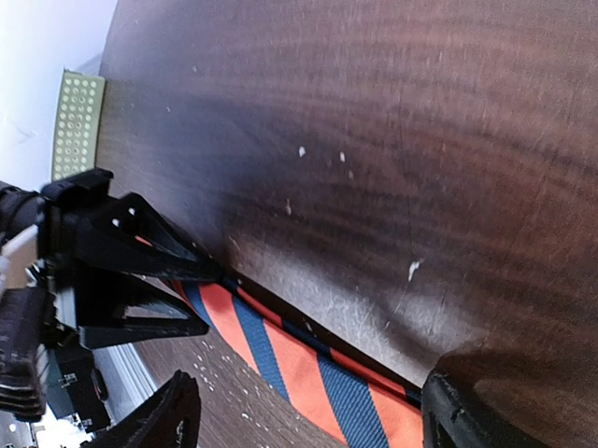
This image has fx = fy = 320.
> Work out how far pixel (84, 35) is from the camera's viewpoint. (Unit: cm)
49.6 centimeters
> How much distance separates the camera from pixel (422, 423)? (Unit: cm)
8.5 centimeters
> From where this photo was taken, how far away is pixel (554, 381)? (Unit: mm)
65 millimeters
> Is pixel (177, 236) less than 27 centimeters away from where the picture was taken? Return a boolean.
true
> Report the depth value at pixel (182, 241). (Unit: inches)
6.9 inches
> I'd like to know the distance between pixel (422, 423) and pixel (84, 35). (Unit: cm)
81.6 centimeters
